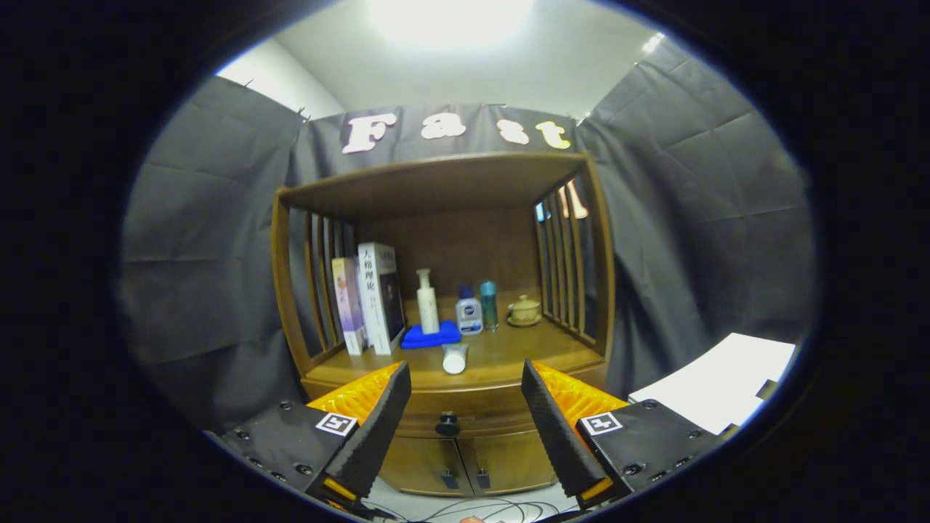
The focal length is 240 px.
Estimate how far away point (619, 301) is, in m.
0.993
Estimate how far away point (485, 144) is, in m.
1.123
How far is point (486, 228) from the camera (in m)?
0.678
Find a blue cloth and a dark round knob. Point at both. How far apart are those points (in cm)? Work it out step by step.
Blue cloth: pixel (418, 340), depth ≈ 50.4 cm
Dark round knob: pixel (447, 427), depth ≈ 28.0 cm
Gap across the image ≈ 12.2 cm
Depth gap = 50.4 - 28.0 = 22.4 cm
Straight-line distance = sqrt(gap across the image^2 + depth gap^2) = sqrt(12.2^2 + 22.4^2) = 25.5 cm
